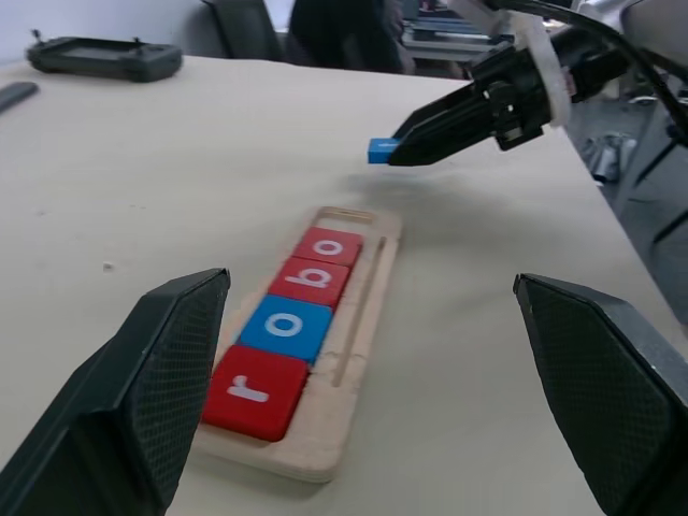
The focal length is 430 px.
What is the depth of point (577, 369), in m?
0.078
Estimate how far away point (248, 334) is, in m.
0.175
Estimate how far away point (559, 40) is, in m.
0.257
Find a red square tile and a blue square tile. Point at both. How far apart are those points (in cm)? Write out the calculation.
Red square tile: pixel (256, 386), depth ≈ 15.3 cm
Blue square tile: pixel (285, 327), depth ≈ 18.0 cm
Offset in the image plane ≈ 1.9 cm
Depth offset = 18.0 - 15.3 = 2.7 cm
Straight-line distance = √(offset in the image plane² + depth offset²) = √(1.9² + 2.7²) = 3.3 cm
